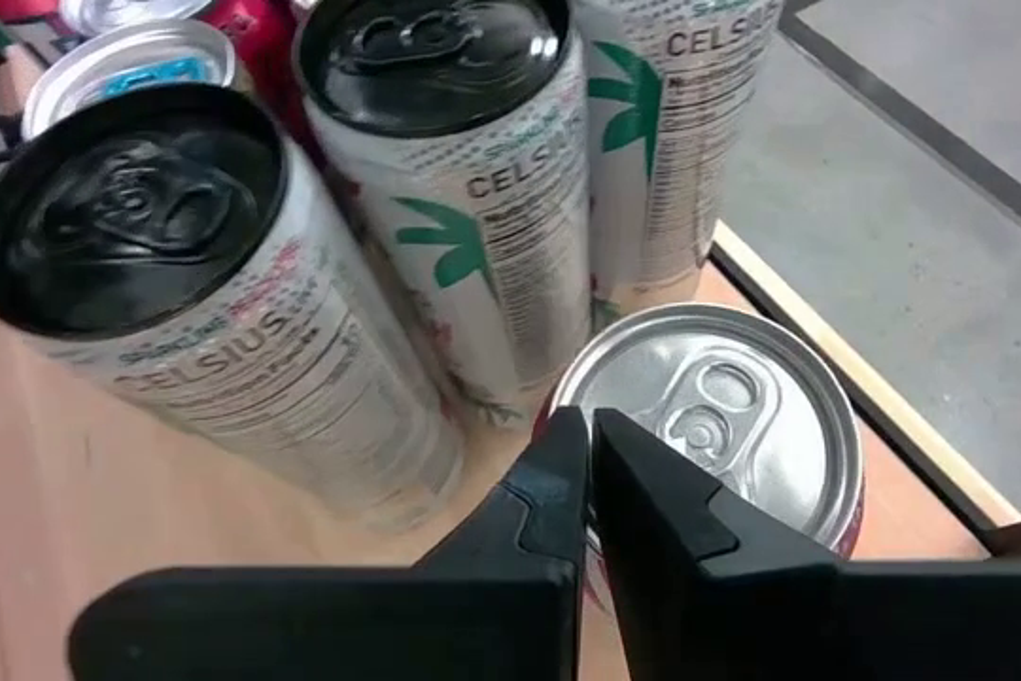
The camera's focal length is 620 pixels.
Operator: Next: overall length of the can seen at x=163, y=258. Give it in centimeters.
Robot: 10.1 centimeters.
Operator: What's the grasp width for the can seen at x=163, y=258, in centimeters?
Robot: 5.5 centimeters.
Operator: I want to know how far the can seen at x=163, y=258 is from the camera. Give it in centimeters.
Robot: 9.9 centimeters.
